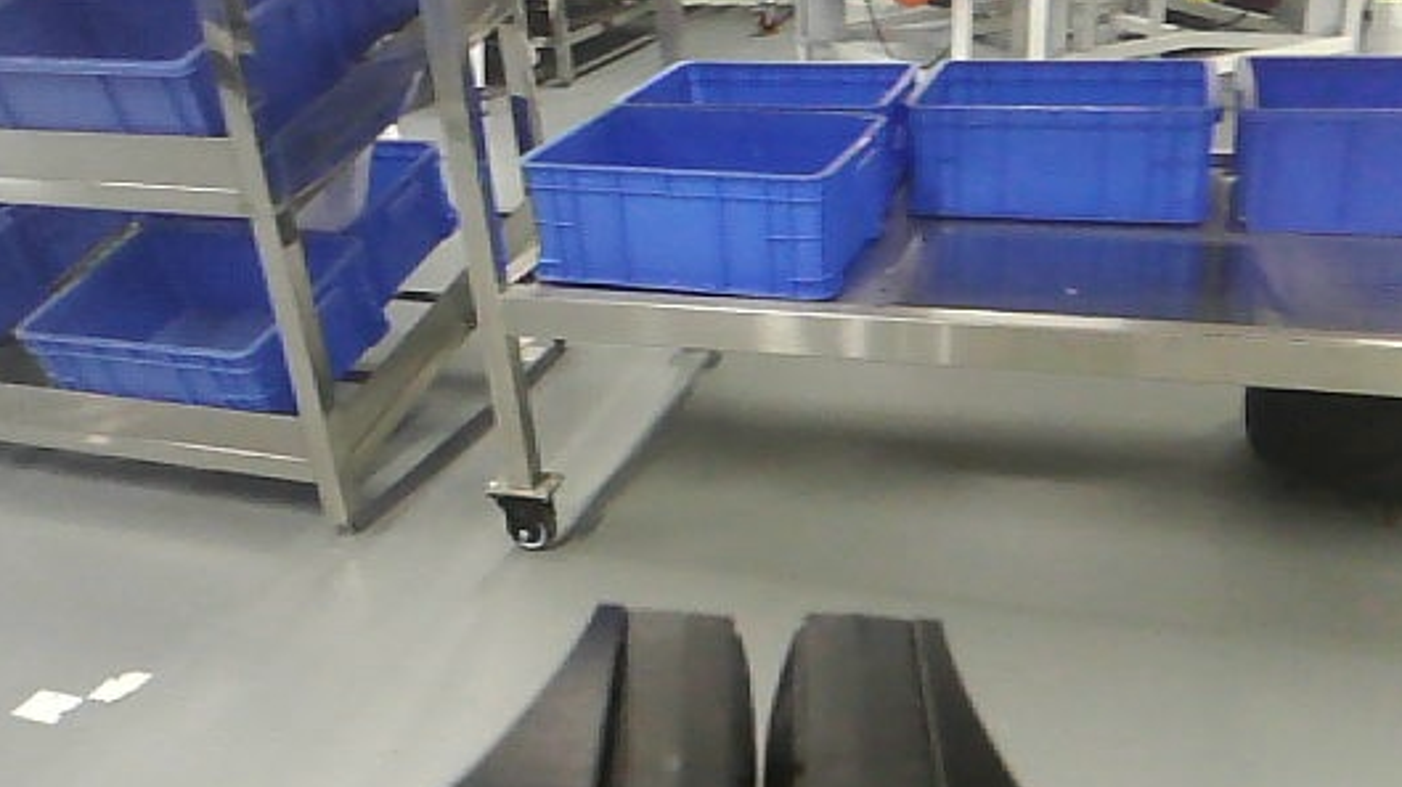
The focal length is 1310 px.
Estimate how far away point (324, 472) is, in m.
1.820
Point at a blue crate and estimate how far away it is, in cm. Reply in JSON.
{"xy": [1079, 141], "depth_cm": 172.4}
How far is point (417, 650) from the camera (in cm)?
161.7
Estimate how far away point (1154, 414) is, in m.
2.027
